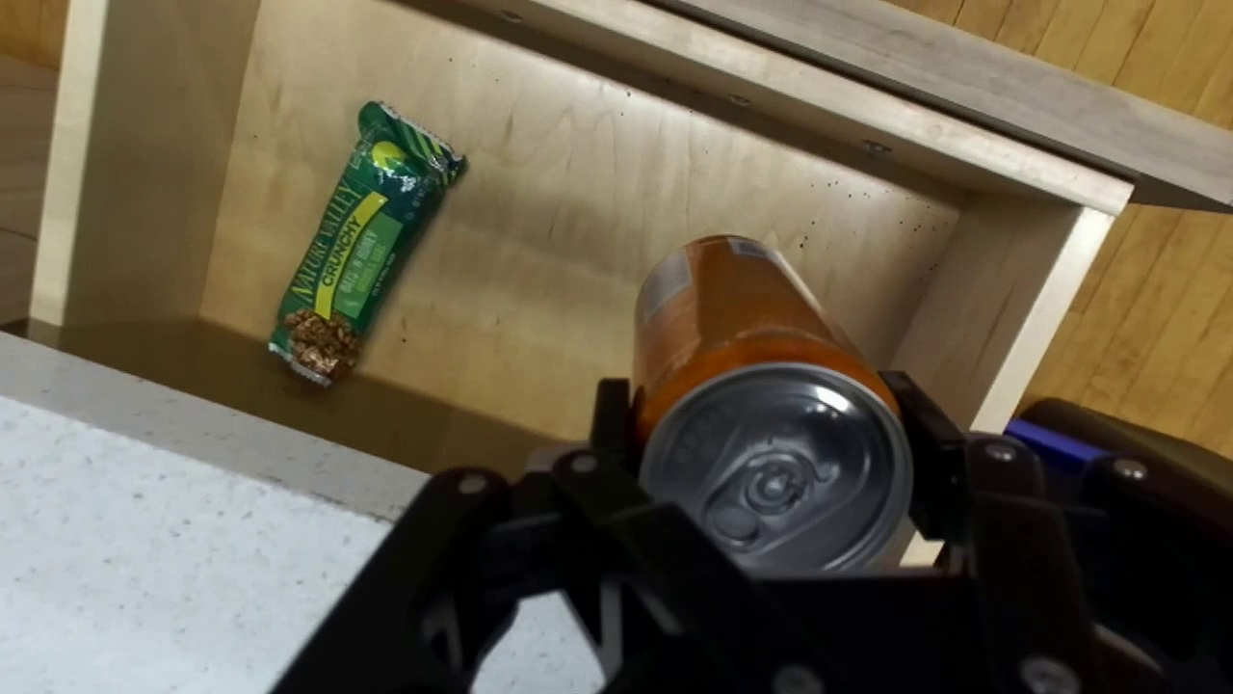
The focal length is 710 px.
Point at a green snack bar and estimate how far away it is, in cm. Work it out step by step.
Position in the image: (361, 252)
Endpoints: (287, 363), (420, 127)
Span in pixels = sqrt((420 - 287)**2 + (363 - 127)**2) = 271 px
True span ~ 13.1 cm
Depth = focal length * true span / span in pixels = 710 * 13.1 / 271 = 34.3 cm
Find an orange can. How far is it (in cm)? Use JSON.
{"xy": [752, 405], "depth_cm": 13.9}
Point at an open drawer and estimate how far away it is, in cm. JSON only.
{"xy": [538, 252], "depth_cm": 34.8}
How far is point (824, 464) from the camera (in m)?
0.142
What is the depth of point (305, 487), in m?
0.214
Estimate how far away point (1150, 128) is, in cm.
22.0
